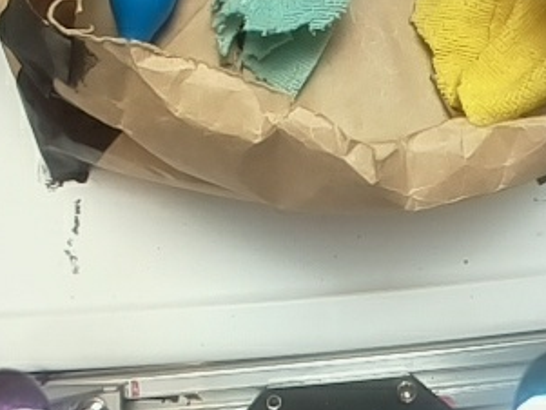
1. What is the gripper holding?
Nothing that can be seen
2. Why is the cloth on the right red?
The cloth on the right is actually yellow, not red.
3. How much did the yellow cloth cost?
I can't tell its price from the photo.
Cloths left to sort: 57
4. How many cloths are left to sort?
57 cloths
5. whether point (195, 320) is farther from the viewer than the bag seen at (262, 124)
yes
